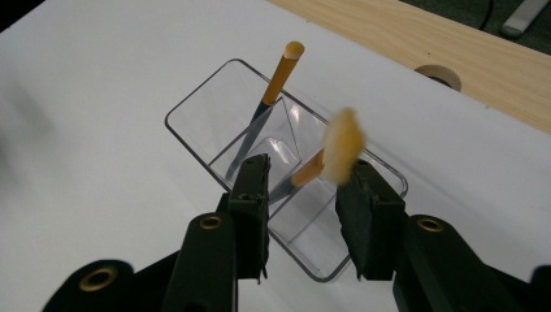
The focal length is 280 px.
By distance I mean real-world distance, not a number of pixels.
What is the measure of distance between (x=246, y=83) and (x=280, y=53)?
13.4cm

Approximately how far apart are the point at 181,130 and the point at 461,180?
209 mm

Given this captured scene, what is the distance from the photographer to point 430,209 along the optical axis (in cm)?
21.1

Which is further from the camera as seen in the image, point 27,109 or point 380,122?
point 27,109

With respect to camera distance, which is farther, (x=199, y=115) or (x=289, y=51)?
(x=199, y=115)

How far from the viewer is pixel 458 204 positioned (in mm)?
209

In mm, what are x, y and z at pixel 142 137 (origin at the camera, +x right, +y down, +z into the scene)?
(-140, -21, 297)

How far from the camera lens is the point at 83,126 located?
0.323m

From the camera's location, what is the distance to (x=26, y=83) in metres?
0.380

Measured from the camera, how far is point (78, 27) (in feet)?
1.344

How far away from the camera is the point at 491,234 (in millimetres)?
197

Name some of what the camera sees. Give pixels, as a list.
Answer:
- clear divided holder [195,98]

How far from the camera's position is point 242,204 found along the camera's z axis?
7.6cm

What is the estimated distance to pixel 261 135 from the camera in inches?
7.03

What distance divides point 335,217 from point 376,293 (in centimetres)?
5.8

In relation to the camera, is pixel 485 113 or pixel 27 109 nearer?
pixel 485 113

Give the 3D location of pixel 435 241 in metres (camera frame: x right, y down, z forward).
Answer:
(0.037, 0.019, 0.064)

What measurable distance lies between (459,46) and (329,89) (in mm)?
151
